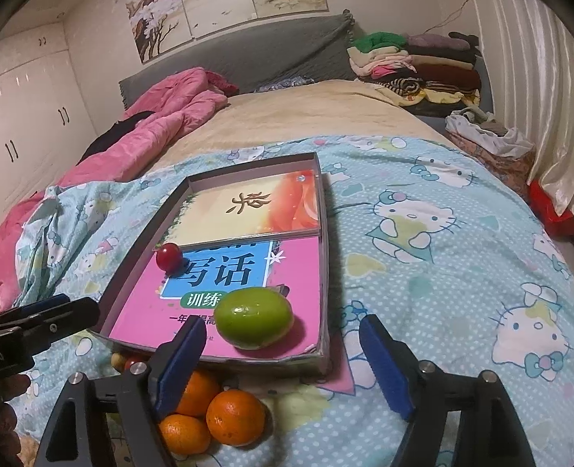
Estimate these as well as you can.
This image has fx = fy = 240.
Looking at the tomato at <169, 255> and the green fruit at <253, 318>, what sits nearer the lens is the green fruit.
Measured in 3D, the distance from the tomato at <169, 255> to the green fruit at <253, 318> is 136 mm.
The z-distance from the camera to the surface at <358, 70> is 1426 mm.
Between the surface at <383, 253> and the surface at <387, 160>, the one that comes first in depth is the surface at <383, 253>.
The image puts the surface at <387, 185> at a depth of 294 mm.
